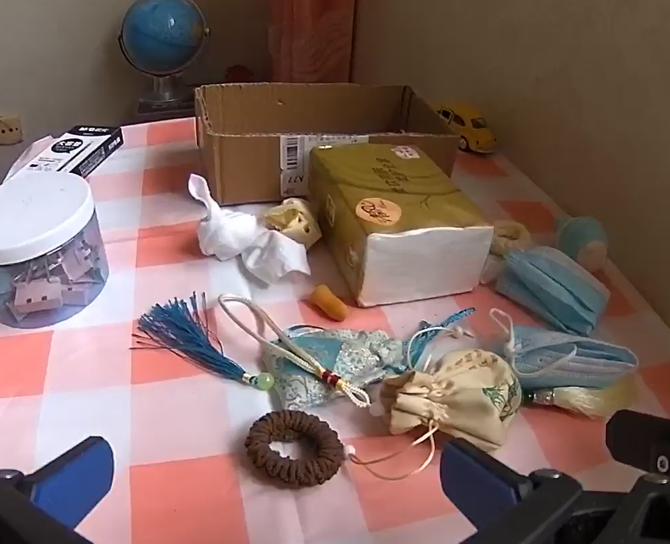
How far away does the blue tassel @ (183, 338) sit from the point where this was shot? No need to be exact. I'd say 30 cm.
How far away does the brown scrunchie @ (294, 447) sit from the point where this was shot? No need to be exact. I'd say 25 cm.
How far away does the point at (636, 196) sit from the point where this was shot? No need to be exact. I'd say 40 cm.
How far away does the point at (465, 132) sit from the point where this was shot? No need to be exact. I'd say 57 cm.
